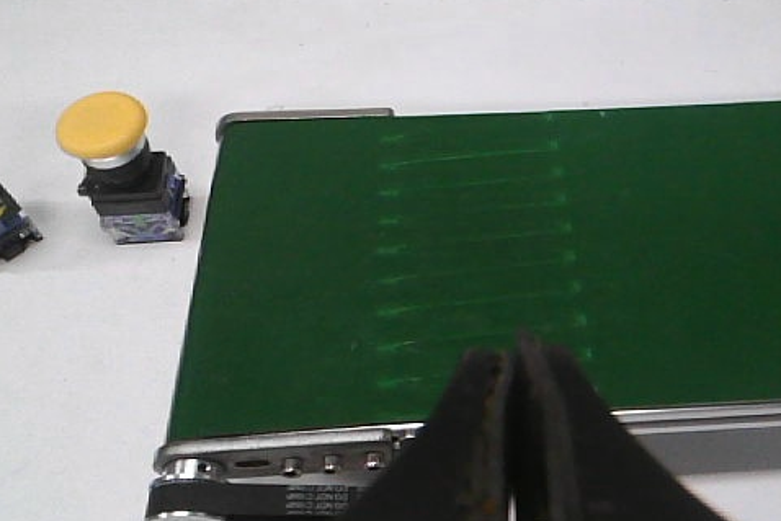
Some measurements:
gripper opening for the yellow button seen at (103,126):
4 cm
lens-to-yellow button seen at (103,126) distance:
36 cm
